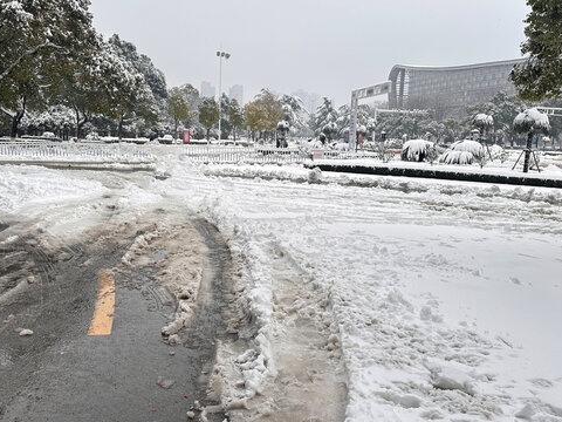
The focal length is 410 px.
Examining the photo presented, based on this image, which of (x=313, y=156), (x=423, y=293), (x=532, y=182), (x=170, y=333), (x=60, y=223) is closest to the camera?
(x=170, y=333)

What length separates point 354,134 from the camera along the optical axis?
3630 cm

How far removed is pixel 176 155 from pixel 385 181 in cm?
1581

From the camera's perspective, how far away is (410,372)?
11.7 ft

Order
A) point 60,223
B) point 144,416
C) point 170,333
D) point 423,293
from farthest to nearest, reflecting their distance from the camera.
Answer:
point 60,223
point 423,293
point 170,333
point 144,416

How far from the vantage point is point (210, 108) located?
6004cm

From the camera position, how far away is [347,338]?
4135 mm

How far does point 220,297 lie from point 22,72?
655 inches

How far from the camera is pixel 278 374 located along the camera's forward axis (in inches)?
143

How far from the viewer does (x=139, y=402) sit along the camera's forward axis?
3126mm

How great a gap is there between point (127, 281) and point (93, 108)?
18.2 meters

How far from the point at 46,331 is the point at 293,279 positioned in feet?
10.3

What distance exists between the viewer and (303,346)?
164 inches

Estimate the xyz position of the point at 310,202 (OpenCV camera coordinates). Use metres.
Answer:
(0.96, -0.28, 13.41)

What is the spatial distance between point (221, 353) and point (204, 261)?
3013 mm

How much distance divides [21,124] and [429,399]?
5558cm

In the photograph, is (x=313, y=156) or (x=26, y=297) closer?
(x=26, y=297)

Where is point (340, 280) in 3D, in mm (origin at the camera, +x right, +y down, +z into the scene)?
(814, 961, 5746)

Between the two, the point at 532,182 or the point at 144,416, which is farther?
the point at 532,182

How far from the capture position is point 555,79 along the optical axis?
930 centimetres

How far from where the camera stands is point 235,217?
10287 millimetres

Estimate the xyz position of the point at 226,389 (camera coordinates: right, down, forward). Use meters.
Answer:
(-0.44, 1.45, 3.36)

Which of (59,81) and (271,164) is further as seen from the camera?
(271,164)
